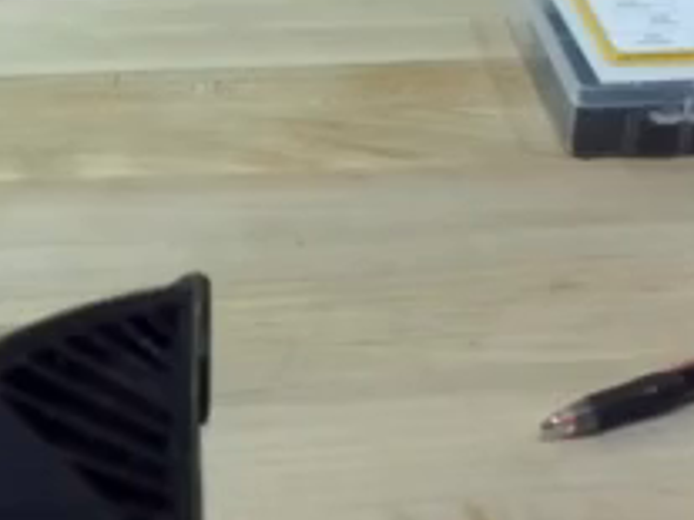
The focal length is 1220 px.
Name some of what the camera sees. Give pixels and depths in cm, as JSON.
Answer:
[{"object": "pen", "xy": [655, 390], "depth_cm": 41.3}]

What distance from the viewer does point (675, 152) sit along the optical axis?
1.749ft

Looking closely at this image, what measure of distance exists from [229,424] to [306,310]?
61mm

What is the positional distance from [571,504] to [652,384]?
0.055 meters

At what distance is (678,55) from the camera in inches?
20.71

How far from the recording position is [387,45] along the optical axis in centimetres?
59.7

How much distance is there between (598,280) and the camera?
0.468 m

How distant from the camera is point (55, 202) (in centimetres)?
48.9

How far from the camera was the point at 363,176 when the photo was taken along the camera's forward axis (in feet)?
1.679

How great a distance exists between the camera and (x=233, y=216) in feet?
1.594

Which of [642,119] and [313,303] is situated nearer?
[313,303]

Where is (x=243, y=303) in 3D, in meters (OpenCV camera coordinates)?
(-0.038, 0.016, 0.447)

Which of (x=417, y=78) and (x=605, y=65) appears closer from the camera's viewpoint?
(x=605, y=65)

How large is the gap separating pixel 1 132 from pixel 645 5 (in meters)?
0.293

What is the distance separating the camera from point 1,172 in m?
0.505

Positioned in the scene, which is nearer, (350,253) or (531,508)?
(531,508)

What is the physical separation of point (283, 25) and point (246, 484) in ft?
0.964

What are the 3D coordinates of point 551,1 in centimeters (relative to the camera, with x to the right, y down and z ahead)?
(9.2, -11.8, 56.7)
